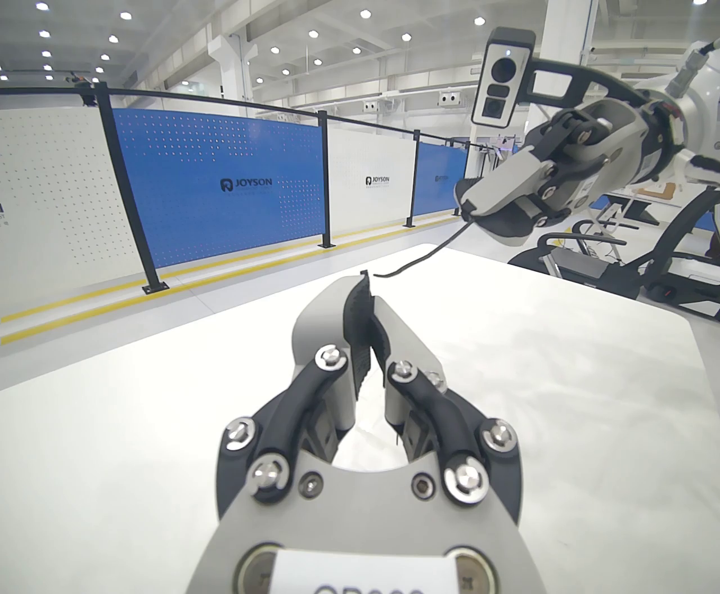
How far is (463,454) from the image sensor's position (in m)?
0.07

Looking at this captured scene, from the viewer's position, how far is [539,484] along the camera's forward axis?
0.681 feet

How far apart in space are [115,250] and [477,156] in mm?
4396

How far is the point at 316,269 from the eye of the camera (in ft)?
7.15

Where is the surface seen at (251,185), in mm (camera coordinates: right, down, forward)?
(-861, -836, 1982)

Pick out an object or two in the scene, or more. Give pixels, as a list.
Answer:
- strap (428, 256)

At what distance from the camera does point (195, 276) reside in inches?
75.84

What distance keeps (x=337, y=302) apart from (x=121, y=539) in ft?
0.74

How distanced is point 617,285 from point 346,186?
2.30 m

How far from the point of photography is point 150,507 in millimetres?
179

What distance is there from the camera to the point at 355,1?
12.578 feet

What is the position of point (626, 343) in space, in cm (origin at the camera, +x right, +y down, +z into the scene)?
(38.5, 7.0, 37.6)

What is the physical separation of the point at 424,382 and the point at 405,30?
6.33 meters

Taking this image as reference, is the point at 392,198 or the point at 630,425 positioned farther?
the point at 392,198

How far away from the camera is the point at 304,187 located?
230.4 cm

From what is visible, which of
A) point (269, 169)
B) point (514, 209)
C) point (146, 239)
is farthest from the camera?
point (269, 169)

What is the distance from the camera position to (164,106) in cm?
157.5

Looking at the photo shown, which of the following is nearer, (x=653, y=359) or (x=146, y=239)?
(x=653, y=359)
